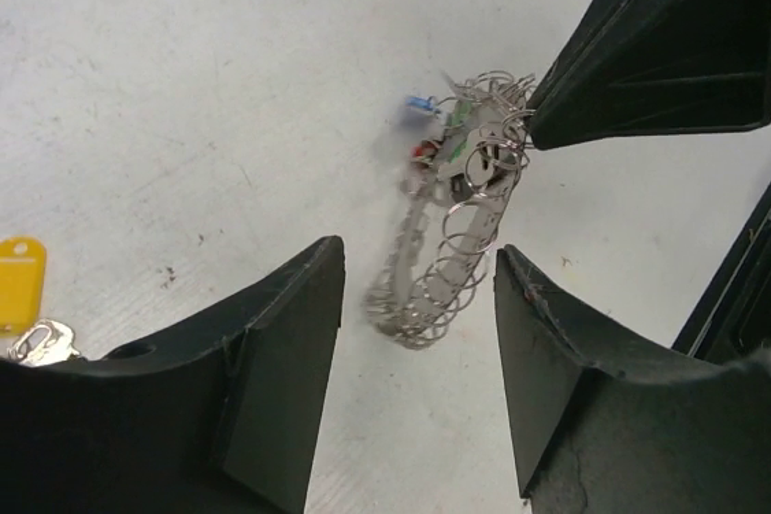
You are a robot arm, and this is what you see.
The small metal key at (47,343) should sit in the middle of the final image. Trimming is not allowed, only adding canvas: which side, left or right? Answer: left
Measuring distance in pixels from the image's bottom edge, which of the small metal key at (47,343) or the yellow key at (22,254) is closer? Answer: the small metal key
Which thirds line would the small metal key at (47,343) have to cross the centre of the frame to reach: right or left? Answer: right
